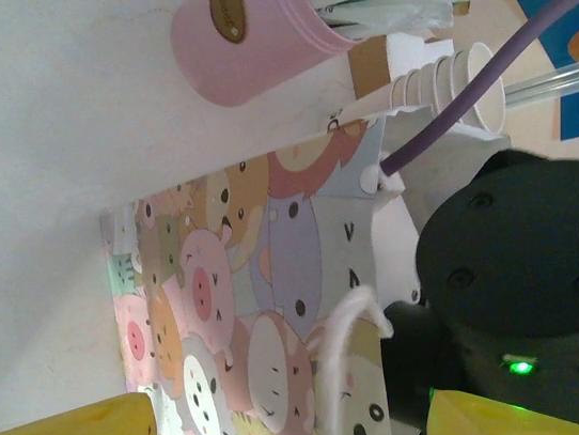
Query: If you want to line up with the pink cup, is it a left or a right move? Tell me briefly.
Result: Left, I think.
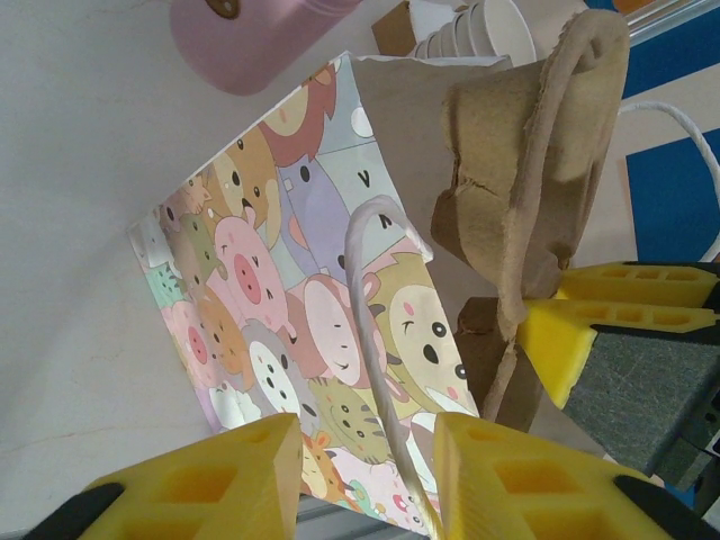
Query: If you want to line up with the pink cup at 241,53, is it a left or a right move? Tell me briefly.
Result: Left, I think.
